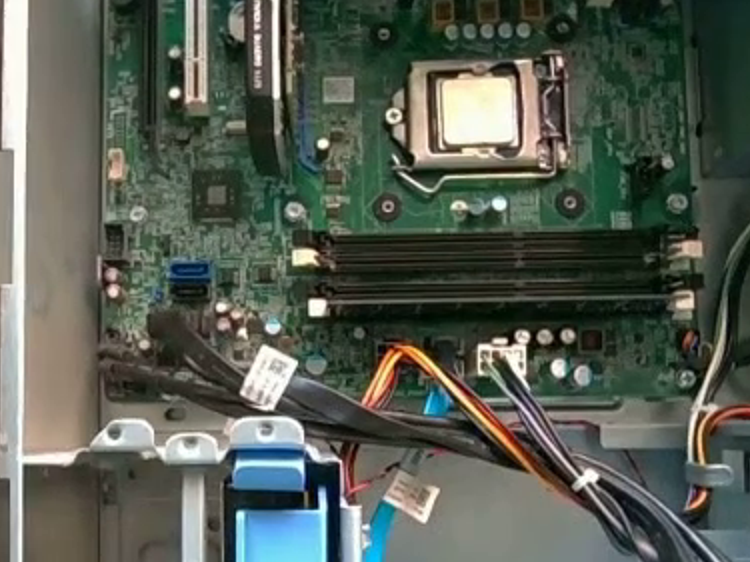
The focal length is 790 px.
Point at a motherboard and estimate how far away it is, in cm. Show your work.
Pixel: (465, 161)
Opposite edges: (105, 152), (689, 152)
Apparent span = 689 - 105 = 584 px
Actual span ≈ 24.3 cm
Depth = focal length * actual span / apparent span = 790 * 24.3 / 584 = 32.9 cm
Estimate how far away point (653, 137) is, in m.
0.326
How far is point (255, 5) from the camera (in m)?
0.267
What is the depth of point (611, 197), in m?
0.325
